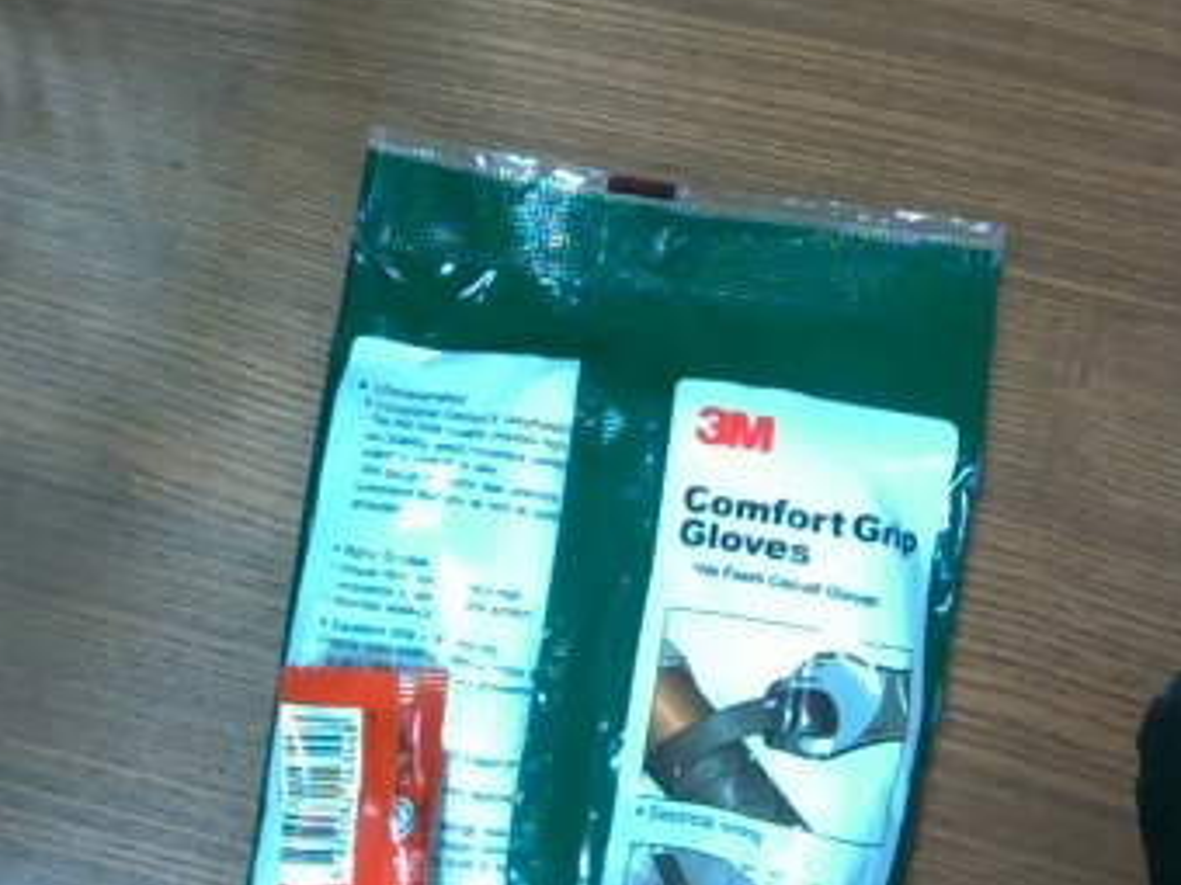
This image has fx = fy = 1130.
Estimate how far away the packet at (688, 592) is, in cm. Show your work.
True size: about 13.5 cm
Edges: (306, 537), (948, 631)
Size in pixels = sqrt((948 - 306)^2 + (631 - 537)^2) = 649 px
Depth = focal length * true size / size in pixels = 1130 * 13.5 / 649 = 23.5 cm
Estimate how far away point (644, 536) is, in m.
0.231
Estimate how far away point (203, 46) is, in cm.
26.5
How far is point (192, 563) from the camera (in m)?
0.246
